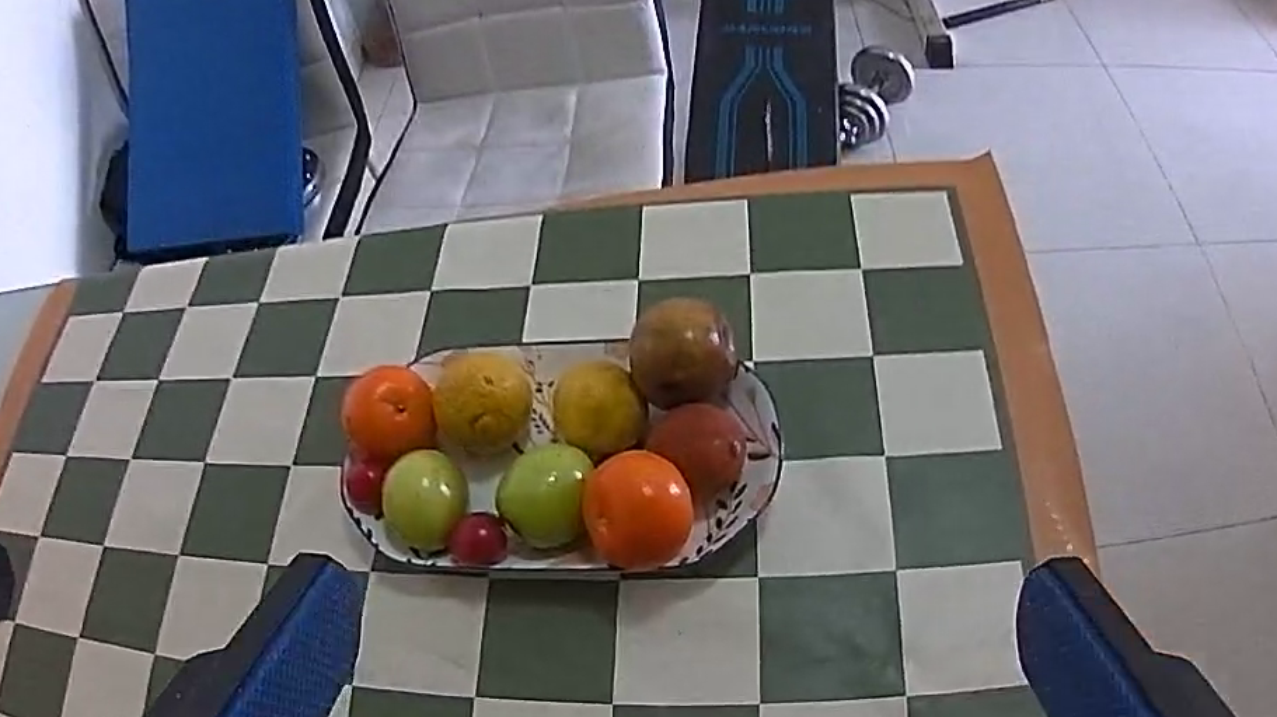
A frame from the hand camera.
Can you estimate how wide the larger brown-green fruit at (679, 342) actually is? Give it in centimetres. Answer: 6.2 cm
Using depth, how far is the larger brown-green fruit at (679, 342) from the oval floral plate at (726, 520)? Give it in centimetres. Answer: 10.6 cm
